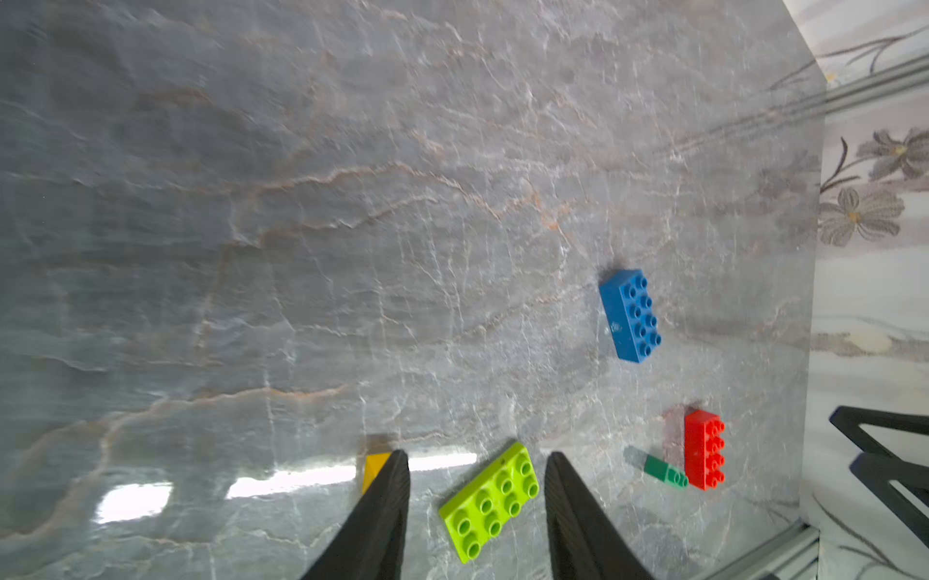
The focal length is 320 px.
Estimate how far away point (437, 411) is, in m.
0.19
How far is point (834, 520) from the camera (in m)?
0.56
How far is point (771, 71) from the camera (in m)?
0.45
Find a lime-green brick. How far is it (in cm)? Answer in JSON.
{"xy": [490, 500], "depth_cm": 19.2}
